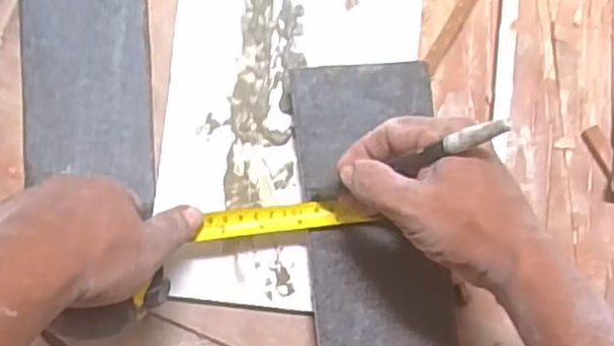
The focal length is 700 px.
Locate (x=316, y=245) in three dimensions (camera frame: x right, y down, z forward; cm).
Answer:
(0.7, 4.9, 46.1)

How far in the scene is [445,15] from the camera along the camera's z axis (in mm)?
506

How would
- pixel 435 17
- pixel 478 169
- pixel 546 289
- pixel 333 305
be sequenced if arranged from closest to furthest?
pixel 546 289 → pixel 478 169 → pixel 333 305 → pixel 435 17

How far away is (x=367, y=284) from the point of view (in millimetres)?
462

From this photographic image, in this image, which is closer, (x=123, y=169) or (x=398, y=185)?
(x=398, y=185)

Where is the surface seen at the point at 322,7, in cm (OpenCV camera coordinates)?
(1.1, -11.4, 50.3)

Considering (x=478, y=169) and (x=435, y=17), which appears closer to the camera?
(x=478, y=169)

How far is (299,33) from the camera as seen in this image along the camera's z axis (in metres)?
0.50

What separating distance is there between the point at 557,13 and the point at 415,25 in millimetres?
106

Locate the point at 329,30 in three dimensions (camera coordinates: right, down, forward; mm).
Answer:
(16, -97, 500)

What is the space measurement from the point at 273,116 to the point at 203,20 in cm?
8.3

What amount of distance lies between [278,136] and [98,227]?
0.531 feet

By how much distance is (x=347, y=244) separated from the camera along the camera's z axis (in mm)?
463

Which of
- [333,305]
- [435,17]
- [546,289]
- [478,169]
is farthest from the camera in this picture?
[435,17]

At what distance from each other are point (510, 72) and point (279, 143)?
6.65 inches

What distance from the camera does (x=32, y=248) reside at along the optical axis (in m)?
0.33

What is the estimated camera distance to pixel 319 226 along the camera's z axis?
46.0 cm

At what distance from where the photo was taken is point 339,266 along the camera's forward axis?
0.46 m

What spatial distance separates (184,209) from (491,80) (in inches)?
9.19

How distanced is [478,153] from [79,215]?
8.39 inches

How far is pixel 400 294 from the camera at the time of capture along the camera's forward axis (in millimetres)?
467

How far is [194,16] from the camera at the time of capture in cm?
50.3

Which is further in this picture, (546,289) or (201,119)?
(201,119)
